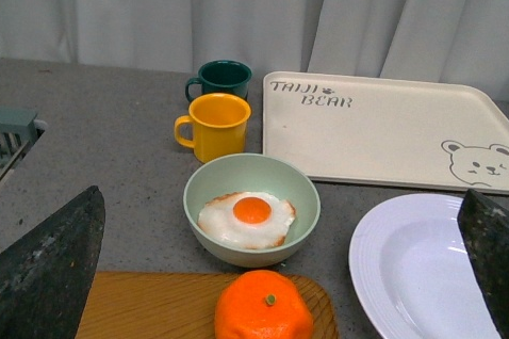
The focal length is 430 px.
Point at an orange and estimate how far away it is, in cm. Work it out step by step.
Position in the image: (264, 320)
Endpoints: (214, 321), (312, 321)
Apparent size = 312 − 214 = 98 px
Real size ≈ 7.2 cm
Distance from the camera = focal length × real size ÷ apparent size = 430 × 7.2 ÷ 98 = 31.6 cm
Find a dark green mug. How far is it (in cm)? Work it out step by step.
Position in the image: (226, 76)
Endpoints: (188, 82), (251, 78)
Apparent size = √((251 − 188)² + (82 − 78)²) = 63 px
Real size ≈ 9.0 cm
Distance from the camera = focal length × real size ÷ apparent size = 430 × 9.0 ÷ 63 = 61.4 cm
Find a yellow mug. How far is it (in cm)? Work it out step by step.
Position in the image: (216, 117)
Endpoints: (176, 120), (245, 133)
Apparent size = √((245 − 176)² + (133 − 120)²) = 70 px
Real size ≈ 8.7 cm
Distance from the camera = focal length × real size ÷ apparent size = 430 × 8.7 ÷ 70 = 53.4 cm
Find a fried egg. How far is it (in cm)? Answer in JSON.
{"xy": [250, 220], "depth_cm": 43.4}
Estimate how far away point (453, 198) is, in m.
0.472
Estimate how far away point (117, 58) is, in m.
0.756
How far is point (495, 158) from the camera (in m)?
0.591
